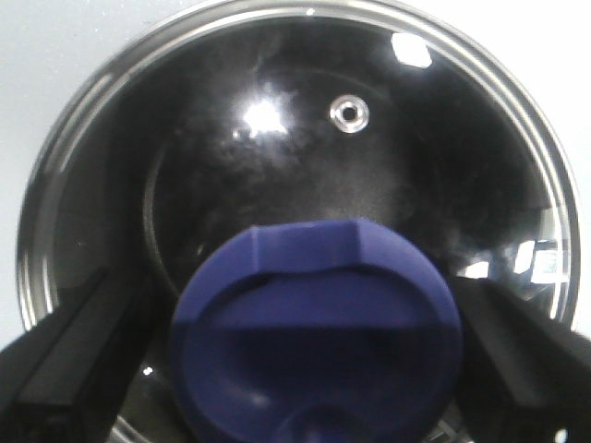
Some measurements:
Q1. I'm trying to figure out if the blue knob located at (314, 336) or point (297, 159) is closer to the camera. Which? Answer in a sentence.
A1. The blue knob located at (314, 336) is closest.

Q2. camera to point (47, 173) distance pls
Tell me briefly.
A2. About 5.4 inches.

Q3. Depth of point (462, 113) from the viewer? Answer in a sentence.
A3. Point (462, 113) sits about 6.0 inches away.

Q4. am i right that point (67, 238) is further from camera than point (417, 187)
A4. Nope.

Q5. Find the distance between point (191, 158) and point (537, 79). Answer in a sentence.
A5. That's roughly 6.8 inches.

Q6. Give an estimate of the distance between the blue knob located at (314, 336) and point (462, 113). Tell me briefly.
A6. Best guess: 4.0 inches.

